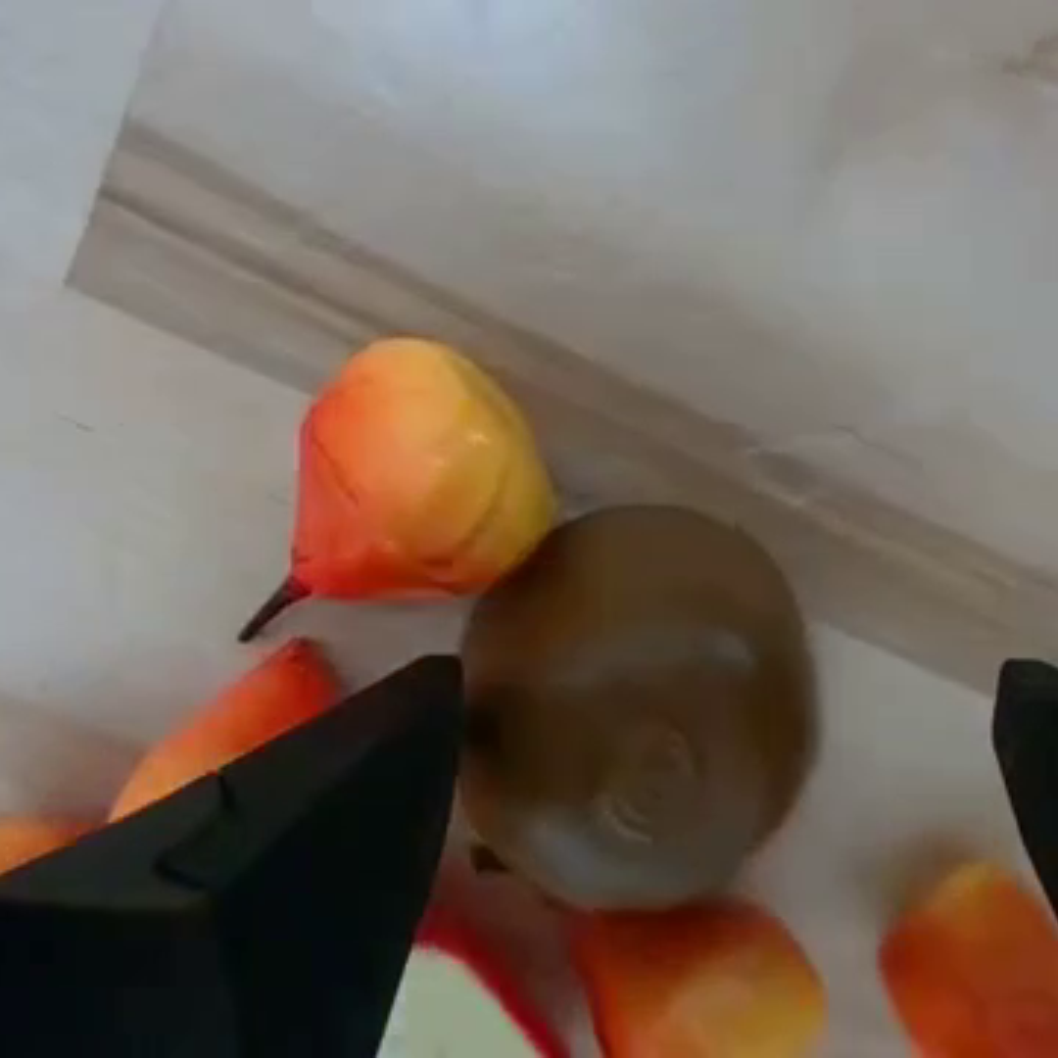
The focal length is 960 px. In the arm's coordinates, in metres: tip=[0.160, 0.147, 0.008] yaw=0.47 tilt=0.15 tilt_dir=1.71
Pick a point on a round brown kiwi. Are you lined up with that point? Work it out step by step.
Round brown kiwi: at (639, 700)
Spot straight below the gripper: (736, 697)
Error right in the picture ≈ -0.012 m
Error up in the picture ≈ 0.001 m
Picture right, in the arm's axes = (cos(yaw), sin(yaw)) = (cos(0.47), sin(0.47)) = (0.892, 0.453)
Picture up, in the arm's axes = (-sin(yaw), cos(yaw)) = (-0.453, 0.892)
Move = error right × picture right + error up × picture up = -0.012 × (0.892, 0.453) + 0.001 × (-0.453, 0.892) = (-0.011, -0.005) m
Target = tip + move = (0.160, 0.147) + (-0.011, -0.005) = (0.149, 0.142) m
Length of the move = √((-0.011)² + (-0.005)²) = 0.012 m
Lined up (within 0.02 m)? 0.012 < 0.02, so yes
